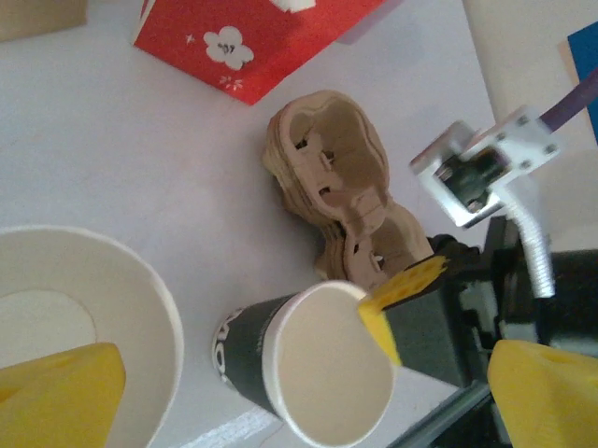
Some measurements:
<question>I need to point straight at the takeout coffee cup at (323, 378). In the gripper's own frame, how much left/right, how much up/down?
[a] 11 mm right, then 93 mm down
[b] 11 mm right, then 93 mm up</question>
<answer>a</answer>
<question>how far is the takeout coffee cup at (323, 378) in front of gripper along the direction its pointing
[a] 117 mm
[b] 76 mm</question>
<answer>b</answer>
